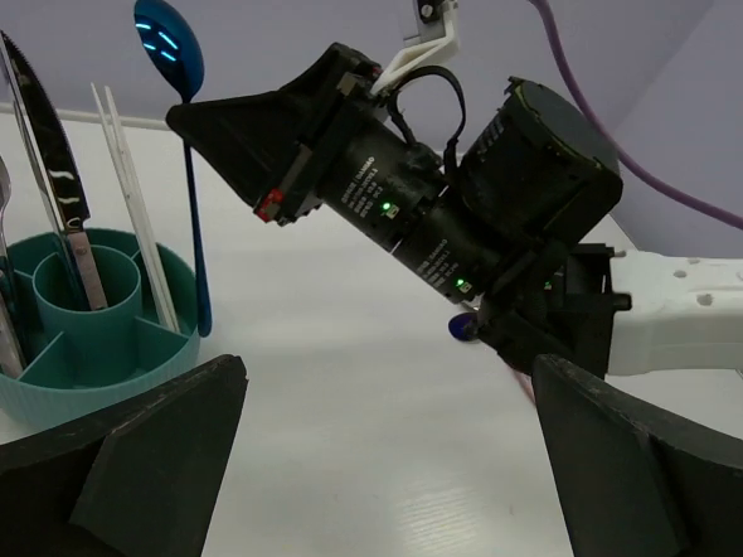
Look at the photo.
To reach the dark knife, the hand has to go left.
For the fingers to line up with the blue spoon, the hand should shift 12.4 cm left.
The TCP must translate sideways to align with the chopstick seen at (x=116, y=137), by 21.4 cm left.
